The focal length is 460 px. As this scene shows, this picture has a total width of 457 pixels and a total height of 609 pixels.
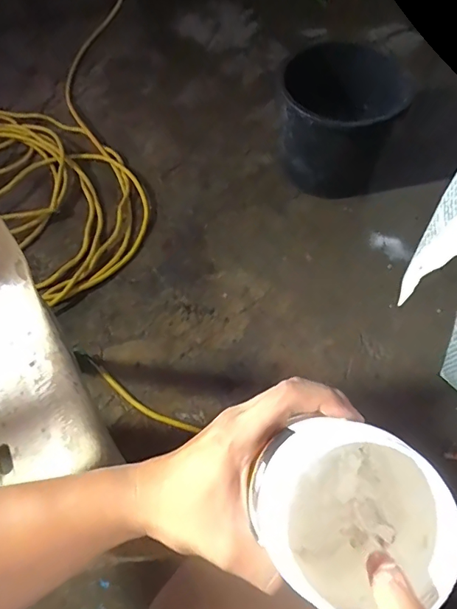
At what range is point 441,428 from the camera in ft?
2.61

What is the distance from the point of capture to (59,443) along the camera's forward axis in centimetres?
39.3

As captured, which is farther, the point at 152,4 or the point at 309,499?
the point at 152,4

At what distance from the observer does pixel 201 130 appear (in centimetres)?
112.3

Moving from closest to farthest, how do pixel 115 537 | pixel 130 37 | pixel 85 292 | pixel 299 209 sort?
pixel 115 537
pixel 85 292
pixel 299 209
pixel 130 37

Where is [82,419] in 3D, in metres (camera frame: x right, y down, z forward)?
(-0.126, 0.099, 0.398)

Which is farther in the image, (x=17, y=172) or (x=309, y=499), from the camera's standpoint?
(x=17, y=172)

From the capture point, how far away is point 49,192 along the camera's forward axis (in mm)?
1046

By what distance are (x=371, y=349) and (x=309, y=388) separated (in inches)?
23.81

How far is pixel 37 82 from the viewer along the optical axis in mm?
1188

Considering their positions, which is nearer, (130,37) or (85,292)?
(85,292)

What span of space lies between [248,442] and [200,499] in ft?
0.16

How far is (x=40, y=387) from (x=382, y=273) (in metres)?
0.71

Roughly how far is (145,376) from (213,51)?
3.072ft

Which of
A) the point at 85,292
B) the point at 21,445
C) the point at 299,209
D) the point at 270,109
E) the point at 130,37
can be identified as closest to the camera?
the point at 21,445

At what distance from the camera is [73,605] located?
672 millimetres

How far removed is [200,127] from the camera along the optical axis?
44.32 inches

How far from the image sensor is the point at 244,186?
104.8cm

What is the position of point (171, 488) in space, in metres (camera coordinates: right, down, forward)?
(-0.038, 0.122, 0.307)

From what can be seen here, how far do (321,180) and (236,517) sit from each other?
0.83 m

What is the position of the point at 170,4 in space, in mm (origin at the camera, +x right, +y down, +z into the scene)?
(-170, -885, 1356)

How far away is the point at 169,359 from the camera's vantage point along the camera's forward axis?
0.85 meters

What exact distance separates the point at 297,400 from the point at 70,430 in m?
0.21
